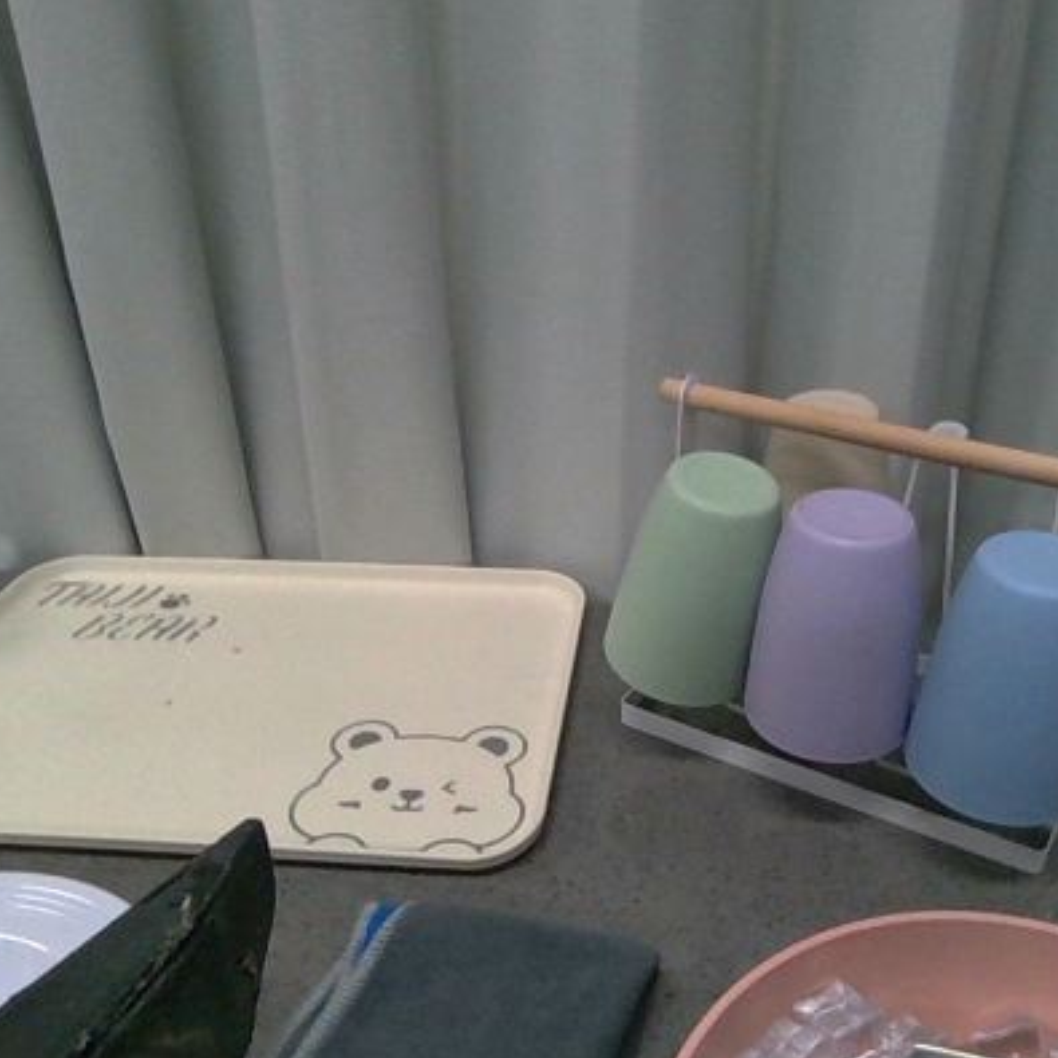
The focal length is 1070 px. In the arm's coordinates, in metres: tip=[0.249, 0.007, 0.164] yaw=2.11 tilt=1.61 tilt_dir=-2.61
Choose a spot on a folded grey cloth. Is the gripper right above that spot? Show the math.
Folded grey cloth: at (470, 1040)
Spot straight below the gripper: below the image
Offset right in the image ≈ -0.065 m
Offset up in the image ≈ 0.196 m
Image right, in the arm's axes = (cos(yaw), sin(yaw)) = (cos(2.11), sin(2.11)) = (-0.513, 0.858)
Image up, in the arm's axes = (-sin(yaw), cos(yaw)) = (-0.858, -0.513)
Move = offset right · image right + offset up · image up = -0.065 · (-0.513, 0.858) + 0.196 · (-0.858, -0.513) = (-0.135, -0.156) m
Goal = tip + move = (0.249, 0.007) + (-0.135, -0.156) = (0.114, -0.149) m
Distance to move = √((-0.135)² + (-0.156)²) = 0.206 m
Lined up (within 0.02 m)? 0.206 ≥ 0.02, so no
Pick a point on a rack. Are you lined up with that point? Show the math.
Rack: at (922, 443)
Spot straight below the gripper: below the image
Offset right in the image ≈ 0.141 m
Offset up in the image ≈ 0.407 m
Image right, in the arm's axes = (cos(yaw), sin(yaw)) = (cos(2.11), sin(2.11)) = (-0.513, 0.858)
Image up, in the arm's axes = (-sin(yaw), cos(yaw)) = (-0.858, -0.513)
Move = offset right · image right + offset up · image up = 0.141 · (-0.513, 0.858) + 0.407 · (-0.858, -0.513) = (-0.422, -0.088) m
Goal = tip + move = (0.249, 0.007) + (-0.422, -0.088) = (-0.173, -0.081) m
Distance to move = √((-0.422)² + (-0.088)²) = 0.431 m
Lined up (within 0.02 m)? 0.431 ≥ 0.02, so no
